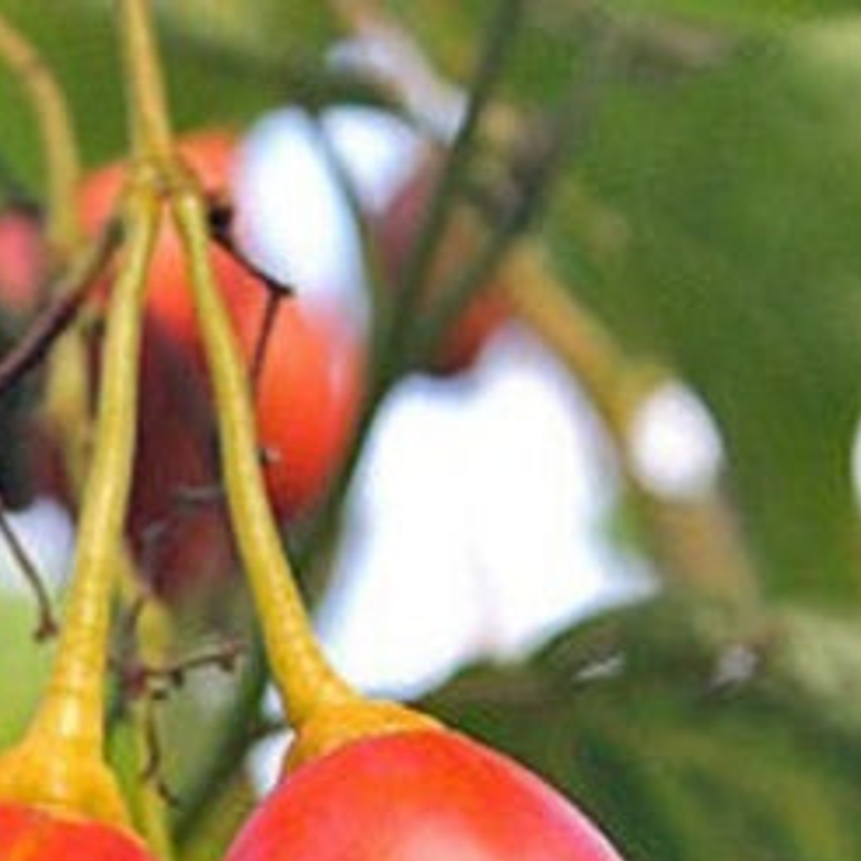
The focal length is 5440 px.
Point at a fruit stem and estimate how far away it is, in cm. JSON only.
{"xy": [99, 565], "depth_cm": 53.0}
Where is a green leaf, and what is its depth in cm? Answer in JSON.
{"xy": [750, 253], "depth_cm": 72.4}
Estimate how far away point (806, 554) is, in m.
0.736
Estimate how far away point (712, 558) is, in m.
0.864
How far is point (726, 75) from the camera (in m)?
0.710
